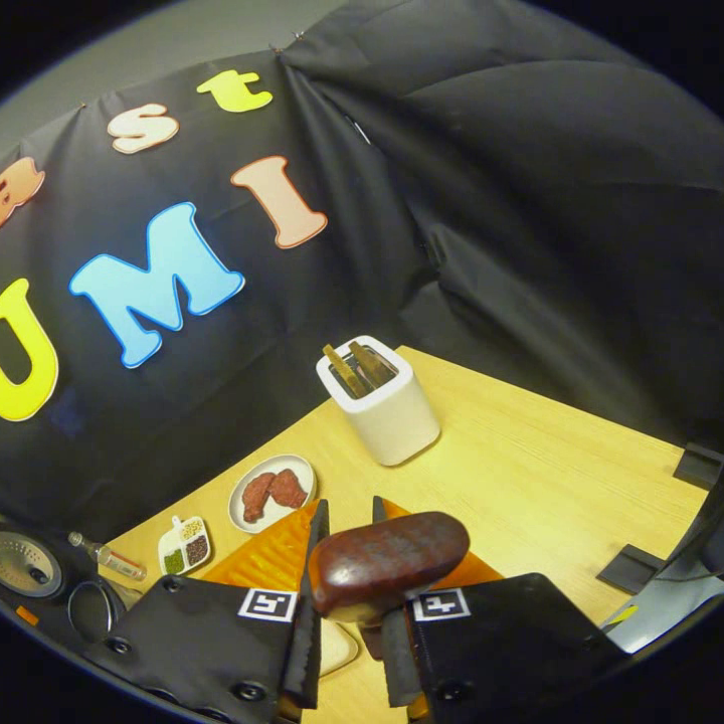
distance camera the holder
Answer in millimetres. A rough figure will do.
Around 460 mm

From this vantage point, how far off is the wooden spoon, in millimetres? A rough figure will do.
Around 64 mm

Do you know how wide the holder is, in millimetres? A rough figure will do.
Around 123 mm

